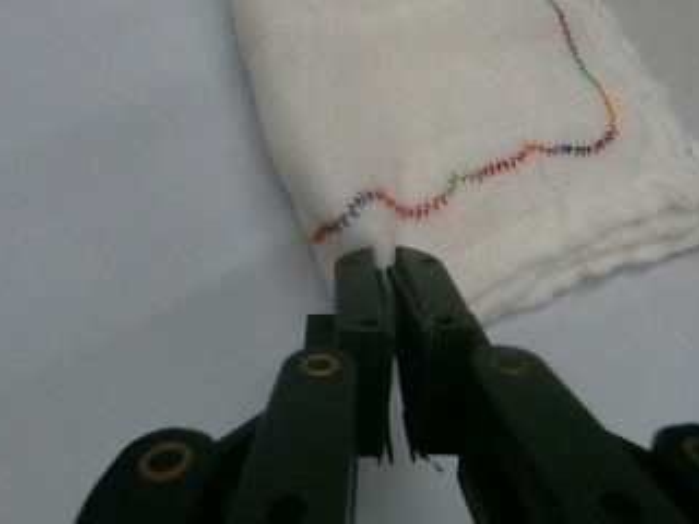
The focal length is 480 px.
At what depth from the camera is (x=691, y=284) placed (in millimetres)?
150

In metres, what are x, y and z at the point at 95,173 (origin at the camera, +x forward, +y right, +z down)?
(0.128, -0.070, -0.024)

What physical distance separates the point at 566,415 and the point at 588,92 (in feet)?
0.422

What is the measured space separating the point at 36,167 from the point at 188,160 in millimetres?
40

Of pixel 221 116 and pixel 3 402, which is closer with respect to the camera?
pixel 3 402

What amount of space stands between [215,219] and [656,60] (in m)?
0.184

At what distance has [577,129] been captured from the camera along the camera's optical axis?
14.6 centimetres

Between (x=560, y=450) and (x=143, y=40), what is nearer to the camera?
(x=560, y=450)

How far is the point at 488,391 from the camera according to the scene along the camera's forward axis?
65 millimetres

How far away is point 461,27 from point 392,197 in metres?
0.081

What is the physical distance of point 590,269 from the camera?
0.139 m

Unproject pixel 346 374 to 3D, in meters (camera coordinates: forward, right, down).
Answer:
(0.067, -0.001, 0.016)

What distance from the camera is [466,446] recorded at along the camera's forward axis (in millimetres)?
76

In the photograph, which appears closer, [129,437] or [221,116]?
[129,437]

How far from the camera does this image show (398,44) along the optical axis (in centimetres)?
14.2

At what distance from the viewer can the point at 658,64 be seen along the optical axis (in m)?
0.190

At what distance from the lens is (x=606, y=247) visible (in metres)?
0.139
